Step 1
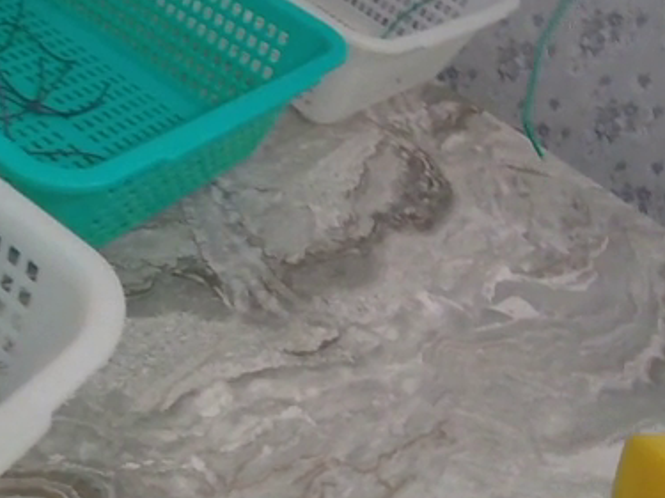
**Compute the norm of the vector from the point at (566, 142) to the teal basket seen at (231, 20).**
404 mm.

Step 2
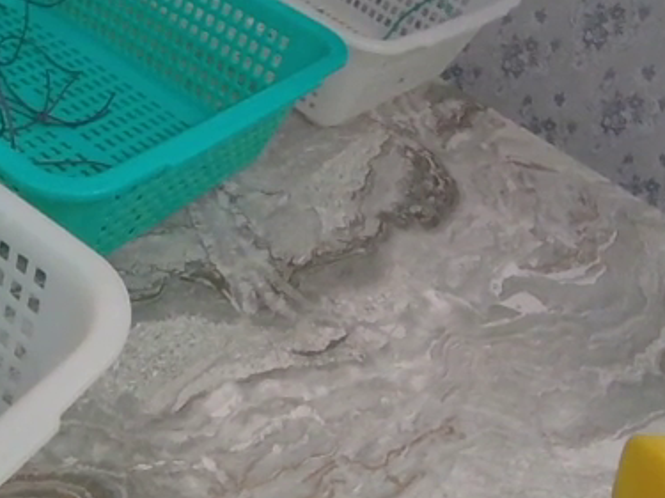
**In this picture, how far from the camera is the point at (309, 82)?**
421 mm.

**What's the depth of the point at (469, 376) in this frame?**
433 mm.

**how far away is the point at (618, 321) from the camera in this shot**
514 mm.

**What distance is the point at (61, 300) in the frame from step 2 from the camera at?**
269 mm.

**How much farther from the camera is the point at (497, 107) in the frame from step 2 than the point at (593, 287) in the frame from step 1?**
225 mm.

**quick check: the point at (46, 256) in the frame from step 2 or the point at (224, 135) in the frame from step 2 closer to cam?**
The point at (46, 256) in the frame from step 2.

